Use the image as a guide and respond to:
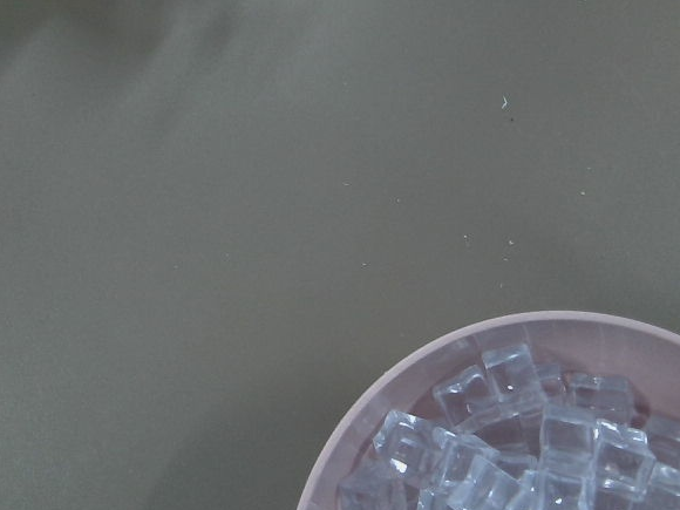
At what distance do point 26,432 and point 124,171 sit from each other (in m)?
0.16

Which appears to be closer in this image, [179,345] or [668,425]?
[668,425]

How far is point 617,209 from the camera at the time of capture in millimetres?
303

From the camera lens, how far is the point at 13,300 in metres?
0.32

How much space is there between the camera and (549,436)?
22.2 centimetres

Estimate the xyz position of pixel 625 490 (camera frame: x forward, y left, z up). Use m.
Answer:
(0.215, -0.113, -0.093)

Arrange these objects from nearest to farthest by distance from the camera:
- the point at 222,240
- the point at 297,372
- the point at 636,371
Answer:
the point at 636,371
the point at 297,372
the point at 222,240

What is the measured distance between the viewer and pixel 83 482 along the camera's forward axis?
0.29m

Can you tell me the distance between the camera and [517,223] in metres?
0.31

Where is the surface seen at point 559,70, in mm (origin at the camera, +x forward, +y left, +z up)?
(325, -130, 109)

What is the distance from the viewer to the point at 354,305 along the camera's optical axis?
302mm

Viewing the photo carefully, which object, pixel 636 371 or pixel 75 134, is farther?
pixel 75 134

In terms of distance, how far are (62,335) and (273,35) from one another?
8.72 inches

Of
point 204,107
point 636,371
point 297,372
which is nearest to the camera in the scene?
point 636,371

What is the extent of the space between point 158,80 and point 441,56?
0.578 ft

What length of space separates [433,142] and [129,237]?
18.7 cm

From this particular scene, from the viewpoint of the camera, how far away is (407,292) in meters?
0.30

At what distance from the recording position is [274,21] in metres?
0.35

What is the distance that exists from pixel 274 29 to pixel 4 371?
0.854 ft

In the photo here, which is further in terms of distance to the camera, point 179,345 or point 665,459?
point 179,345

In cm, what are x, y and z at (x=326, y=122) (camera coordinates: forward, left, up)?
(32.9, 0.8, 8.0)

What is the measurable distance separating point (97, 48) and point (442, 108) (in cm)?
22.4

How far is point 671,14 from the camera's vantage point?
328 mm
